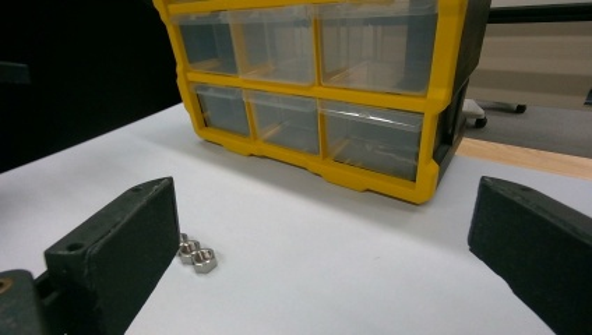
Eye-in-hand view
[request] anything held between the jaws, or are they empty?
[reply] The gripper isn't holding anything.
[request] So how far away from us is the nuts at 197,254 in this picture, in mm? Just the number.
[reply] 291
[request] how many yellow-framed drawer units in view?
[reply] Just one
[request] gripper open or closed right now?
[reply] Open
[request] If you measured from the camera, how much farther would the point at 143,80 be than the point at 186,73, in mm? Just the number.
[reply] 1043
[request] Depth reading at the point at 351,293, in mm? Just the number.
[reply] 246
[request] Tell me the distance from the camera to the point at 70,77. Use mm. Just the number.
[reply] 1231
